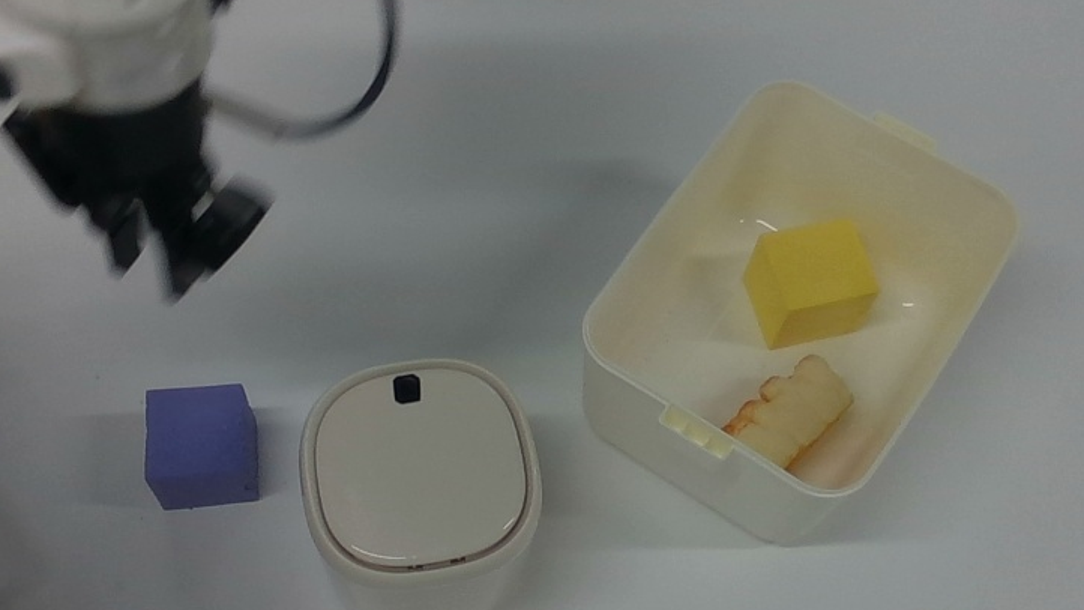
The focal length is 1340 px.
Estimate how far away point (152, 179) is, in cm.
62.9
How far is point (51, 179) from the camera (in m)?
0.67
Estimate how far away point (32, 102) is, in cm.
64.9
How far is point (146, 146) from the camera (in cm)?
58.4
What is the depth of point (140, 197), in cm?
63.5
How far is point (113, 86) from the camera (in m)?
0.54
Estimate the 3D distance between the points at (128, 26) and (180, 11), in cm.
2.3
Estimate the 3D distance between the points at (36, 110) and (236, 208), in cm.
11.0
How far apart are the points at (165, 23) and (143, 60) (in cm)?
1.9
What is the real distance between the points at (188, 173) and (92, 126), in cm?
5.9
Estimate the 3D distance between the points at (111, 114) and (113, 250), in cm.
15.9
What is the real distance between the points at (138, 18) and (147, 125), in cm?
7.0
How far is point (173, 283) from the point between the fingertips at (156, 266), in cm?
2.4
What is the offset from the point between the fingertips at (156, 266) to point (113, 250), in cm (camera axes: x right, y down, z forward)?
-1.9, -0.7, -1.8
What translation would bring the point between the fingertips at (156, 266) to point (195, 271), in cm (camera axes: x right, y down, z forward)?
2.6, 0.4, -2.2
